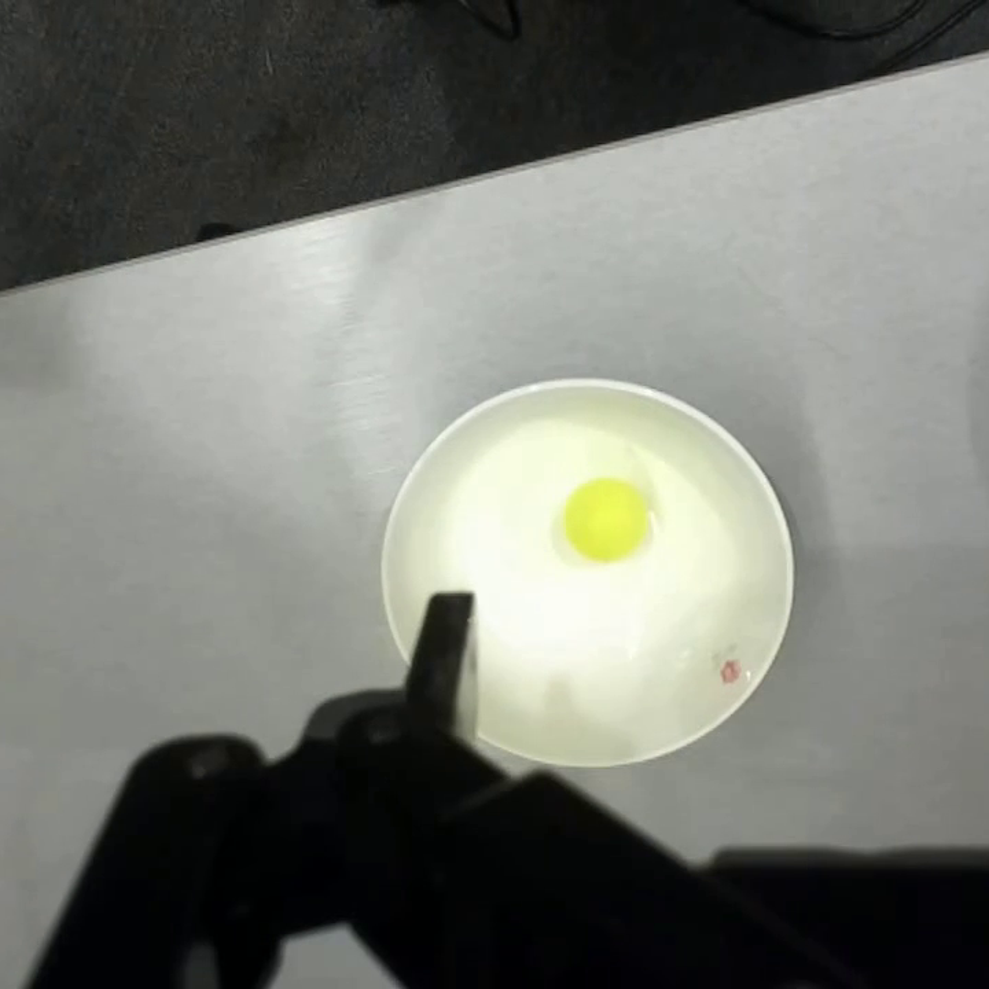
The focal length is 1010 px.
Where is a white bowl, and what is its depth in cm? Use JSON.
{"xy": [627, 647], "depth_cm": 49.3}
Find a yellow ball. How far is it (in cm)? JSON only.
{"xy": [607, 506], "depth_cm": 46.4}
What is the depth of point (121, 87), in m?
1.214
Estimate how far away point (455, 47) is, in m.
1.169
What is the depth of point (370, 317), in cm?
48.3
